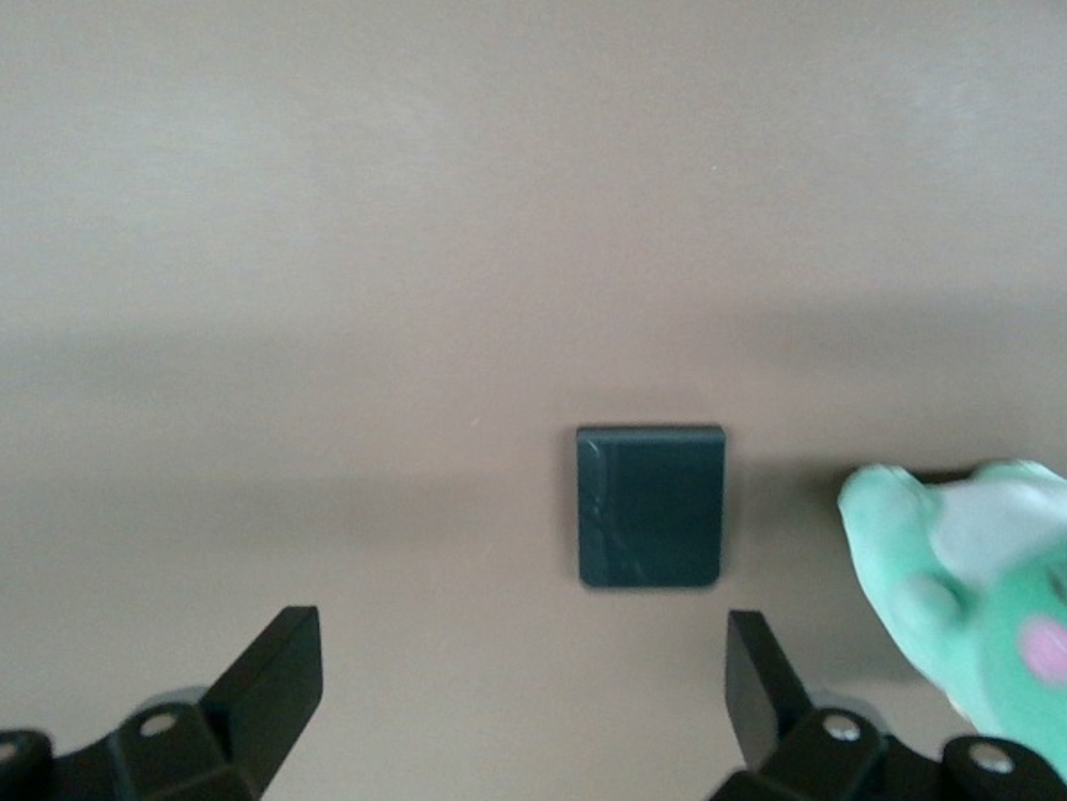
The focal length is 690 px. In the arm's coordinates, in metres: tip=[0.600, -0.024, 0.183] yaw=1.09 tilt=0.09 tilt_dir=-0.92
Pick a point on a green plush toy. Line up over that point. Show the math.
Green plush toy: pixel (1001, 577)
Going straight down, the gripper lands at: (563, 423)
Error right in the image ≈ 0.153 m
Error up in the image ≈ -0.023 m
Image right, in the arm's axes = (cos(yaw), sin(yaw)) = (cos(1.09), sin(1.09)) = (0.462, 0.887)
Image up, in the arm's axes = (-sin(yaw), cos(yaw)) = (-0.887, 0.462)
Move = error right × image right + error up × image up = 0.153 × (0.462, 0.887) + (-0.023) × (-0.887, 0.462) = (0.091, 0.125) m
New position = tip + move = (0.600, -0.024) + (0.091, 0.125) = (0.691, 0.101) m
Distance to move = √(0.091² + 0.125²) = 0.155 m
Already lined up (within 0.02 m)? 0.155 ≥ 0.02, so no
